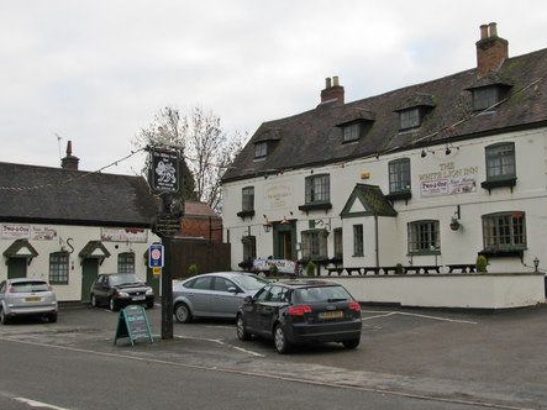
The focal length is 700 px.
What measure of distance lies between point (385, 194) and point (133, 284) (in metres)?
11.2

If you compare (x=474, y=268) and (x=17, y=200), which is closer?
(x=474, y=268)

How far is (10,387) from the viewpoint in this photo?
35.4 feet

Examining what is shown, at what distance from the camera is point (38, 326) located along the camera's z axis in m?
23.5

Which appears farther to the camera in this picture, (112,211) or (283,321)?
(112,211)

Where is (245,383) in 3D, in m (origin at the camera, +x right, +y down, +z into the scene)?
(-0.45, 2.87, 11.42)

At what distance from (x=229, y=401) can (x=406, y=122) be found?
2317cm

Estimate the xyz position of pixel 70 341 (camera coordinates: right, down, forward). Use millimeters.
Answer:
(-5313, 3583, 18825)

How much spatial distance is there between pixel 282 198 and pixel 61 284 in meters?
11.5

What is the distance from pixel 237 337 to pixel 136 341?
250 cm

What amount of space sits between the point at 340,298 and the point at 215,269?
858 inches

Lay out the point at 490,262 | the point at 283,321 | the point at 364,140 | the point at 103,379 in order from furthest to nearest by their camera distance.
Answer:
the point at 364,140
the point at 490,262
the point at 283,321
the point at 103,379

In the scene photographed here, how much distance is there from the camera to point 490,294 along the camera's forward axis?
2073 cm

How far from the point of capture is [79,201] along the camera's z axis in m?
36.4

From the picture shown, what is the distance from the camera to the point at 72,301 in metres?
34.5

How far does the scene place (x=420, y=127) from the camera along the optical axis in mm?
30202

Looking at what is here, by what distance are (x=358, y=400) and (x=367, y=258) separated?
19144 millimetres

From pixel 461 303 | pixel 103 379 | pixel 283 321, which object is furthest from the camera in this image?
pixel 461 303

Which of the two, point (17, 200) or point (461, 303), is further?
point (17, 200)

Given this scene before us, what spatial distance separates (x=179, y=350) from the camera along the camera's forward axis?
1621 cm

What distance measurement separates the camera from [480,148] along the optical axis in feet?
87.8

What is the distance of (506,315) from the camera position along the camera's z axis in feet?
66.4

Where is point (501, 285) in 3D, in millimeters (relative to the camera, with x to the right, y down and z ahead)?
(6840, 2423, 20862)
